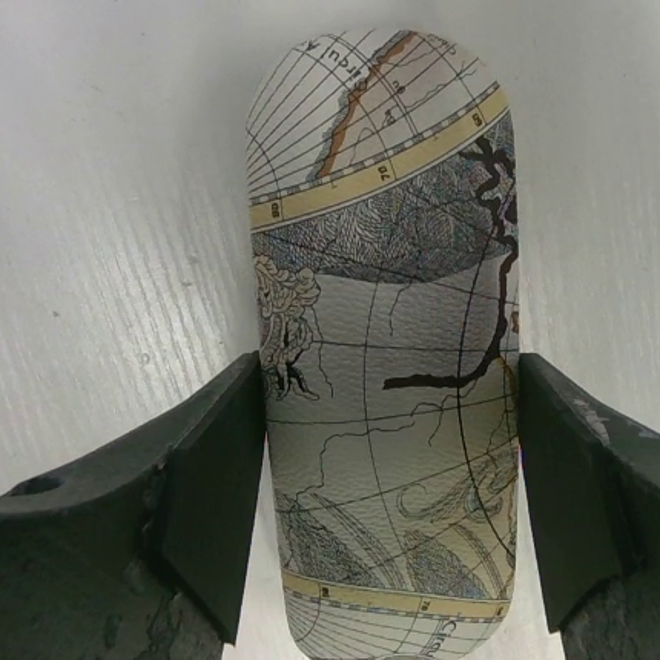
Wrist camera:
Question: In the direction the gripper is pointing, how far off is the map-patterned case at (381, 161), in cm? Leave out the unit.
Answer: 1.5

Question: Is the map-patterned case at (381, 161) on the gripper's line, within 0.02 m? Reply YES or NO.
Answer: NO

